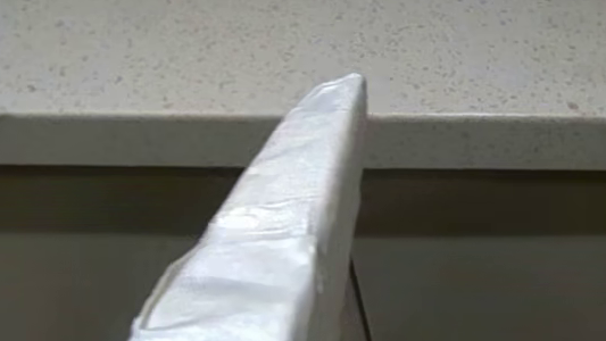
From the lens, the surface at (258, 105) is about 35.2 centimeters away.
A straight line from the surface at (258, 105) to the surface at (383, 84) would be 5.9 centimeters long.
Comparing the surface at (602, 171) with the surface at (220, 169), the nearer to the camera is the surface at (602, 171).
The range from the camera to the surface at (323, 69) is 35.6 centimeters.
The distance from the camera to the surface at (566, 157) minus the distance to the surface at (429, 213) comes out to -5.4 centimeters.
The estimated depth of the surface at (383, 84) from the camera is 34.3 centimeters.
